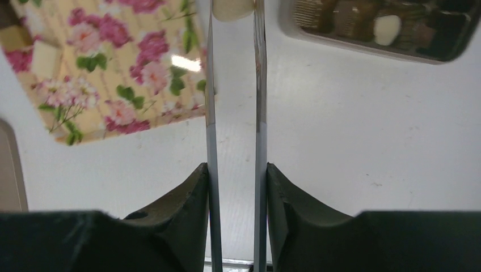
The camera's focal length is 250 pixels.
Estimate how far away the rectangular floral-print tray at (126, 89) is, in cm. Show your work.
True size ≈ 20.8 cm
Opposite edges: (16, 72), (203, 72)
Size in pixels = 203 - 16 = 187 px
Distance from the camera = focal length × true size / size in pixels = 250 × 20.8 / 187 = 27.8 cm
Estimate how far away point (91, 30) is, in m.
0.267
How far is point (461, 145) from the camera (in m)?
0.346
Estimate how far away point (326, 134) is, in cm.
33.1
